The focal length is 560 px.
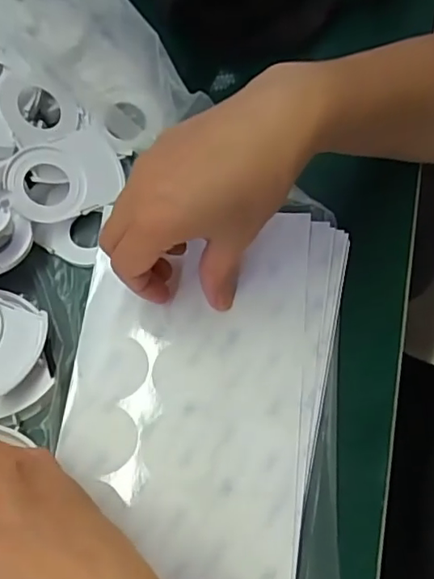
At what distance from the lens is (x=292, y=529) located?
282 mm

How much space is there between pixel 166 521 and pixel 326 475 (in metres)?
0.09

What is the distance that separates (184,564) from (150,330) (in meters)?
0.13

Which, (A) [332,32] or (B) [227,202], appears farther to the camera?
(A) [332,32]

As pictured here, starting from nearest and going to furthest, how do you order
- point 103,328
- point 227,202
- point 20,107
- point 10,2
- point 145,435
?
point 227,202, point 145,435, point 103,328, point 20,107, point 10,2

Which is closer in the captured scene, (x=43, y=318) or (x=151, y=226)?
(x=151, y=226)

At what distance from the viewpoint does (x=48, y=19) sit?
1.320 feet

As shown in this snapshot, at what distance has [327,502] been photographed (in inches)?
11.47

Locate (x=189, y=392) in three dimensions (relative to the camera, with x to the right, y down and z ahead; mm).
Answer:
(-16, 60, 318)

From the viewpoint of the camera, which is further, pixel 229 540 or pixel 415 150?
pixel 415 150

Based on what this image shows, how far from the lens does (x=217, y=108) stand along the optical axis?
287mm

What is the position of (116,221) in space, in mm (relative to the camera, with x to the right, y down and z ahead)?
(-54, -36, 303)

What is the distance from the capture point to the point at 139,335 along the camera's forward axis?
0.34 m

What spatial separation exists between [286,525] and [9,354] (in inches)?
7.31

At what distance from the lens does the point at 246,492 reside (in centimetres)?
29.1

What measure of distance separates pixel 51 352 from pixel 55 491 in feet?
0.37

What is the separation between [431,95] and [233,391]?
19.5 centimetres

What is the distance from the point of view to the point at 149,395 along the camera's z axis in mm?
319

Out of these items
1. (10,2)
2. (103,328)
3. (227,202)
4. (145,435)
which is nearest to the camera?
(227,202)

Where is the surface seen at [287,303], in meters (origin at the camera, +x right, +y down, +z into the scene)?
(0.043, 0.009, 0.341)

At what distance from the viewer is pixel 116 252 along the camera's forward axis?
304 millimetres

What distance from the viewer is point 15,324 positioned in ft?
1.10

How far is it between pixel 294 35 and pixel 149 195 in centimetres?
22.6
